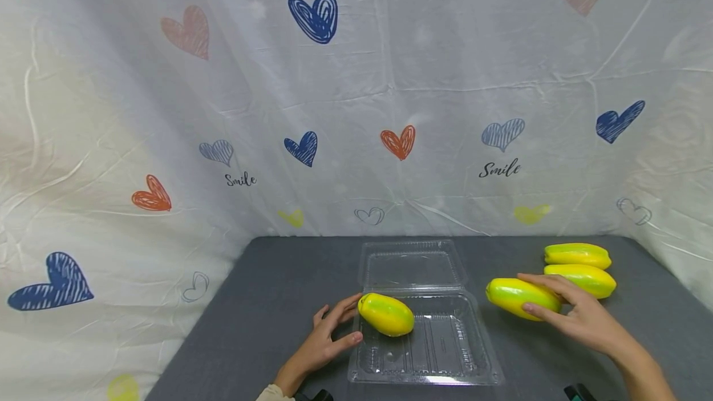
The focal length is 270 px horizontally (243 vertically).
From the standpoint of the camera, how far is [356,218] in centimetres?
72.5

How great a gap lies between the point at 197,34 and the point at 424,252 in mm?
657

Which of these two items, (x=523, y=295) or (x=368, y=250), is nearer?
(x=523, y=295)

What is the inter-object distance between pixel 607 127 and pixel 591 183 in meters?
0.140

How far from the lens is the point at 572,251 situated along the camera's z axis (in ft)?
1.840

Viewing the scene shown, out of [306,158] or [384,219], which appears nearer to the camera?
[306,158]

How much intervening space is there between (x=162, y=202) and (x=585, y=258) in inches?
33.69

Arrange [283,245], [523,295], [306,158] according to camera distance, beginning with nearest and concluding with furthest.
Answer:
1. [523,295]
2. [306,158]
3. [283,245]

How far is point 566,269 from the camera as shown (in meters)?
0.527

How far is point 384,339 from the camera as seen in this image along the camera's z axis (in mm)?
510

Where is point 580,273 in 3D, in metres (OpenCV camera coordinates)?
(0.433, 0.156, 0.514)

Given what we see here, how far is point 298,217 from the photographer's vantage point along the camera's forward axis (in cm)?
74.2

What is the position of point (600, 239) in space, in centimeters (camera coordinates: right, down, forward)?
(61.2, 10.7, 66.7)

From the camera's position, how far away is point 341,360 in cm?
45.4

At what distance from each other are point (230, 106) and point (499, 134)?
0.525m

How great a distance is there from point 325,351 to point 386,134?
1.456 ft

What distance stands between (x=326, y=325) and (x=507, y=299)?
0.315 m

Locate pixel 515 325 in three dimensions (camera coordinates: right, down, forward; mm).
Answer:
(292, 255, 492)

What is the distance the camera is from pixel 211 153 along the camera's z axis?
0.612m

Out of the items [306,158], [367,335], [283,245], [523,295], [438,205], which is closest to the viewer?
[523,295]

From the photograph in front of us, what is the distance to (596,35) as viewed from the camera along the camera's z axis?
0.409 m

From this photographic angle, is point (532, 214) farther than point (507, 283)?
Yes

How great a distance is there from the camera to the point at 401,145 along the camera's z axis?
0.554 m
